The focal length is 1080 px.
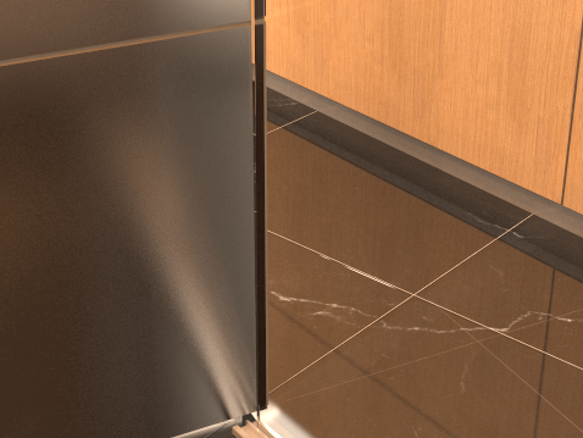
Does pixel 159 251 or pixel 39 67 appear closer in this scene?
pixel 39 67

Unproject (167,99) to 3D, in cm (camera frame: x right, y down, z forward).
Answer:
(-22, -22, 195)

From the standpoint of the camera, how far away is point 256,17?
1.93 m

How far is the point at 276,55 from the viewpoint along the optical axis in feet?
6.30

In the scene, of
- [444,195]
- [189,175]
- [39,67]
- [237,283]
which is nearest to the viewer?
[444,195]

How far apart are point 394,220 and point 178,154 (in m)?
0.45

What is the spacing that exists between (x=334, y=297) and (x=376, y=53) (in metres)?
0.50

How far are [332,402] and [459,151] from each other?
0.69m

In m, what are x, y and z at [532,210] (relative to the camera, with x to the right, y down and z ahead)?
(0.34, -0.01, 1.54)

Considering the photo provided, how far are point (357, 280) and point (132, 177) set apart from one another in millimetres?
452

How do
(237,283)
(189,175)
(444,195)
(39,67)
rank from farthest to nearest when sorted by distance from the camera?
(237,283) > (189,175) > (39,67) > (444,195)

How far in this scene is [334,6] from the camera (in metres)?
1.75

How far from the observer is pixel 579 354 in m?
1.55

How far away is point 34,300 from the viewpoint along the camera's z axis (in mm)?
2000

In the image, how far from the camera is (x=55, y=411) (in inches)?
83.8

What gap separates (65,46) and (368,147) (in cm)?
54

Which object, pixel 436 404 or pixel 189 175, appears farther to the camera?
pixel 189 175

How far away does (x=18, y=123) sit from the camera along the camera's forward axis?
1833 mm

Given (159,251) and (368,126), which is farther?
(159,251)

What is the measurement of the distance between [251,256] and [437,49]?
0.74 m

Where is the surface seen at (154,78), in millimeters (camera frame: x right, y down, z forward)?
(-246, -251, 1916)

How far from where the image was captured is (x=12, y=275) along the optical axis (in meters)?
1.95

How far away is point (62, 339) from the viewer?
206cm
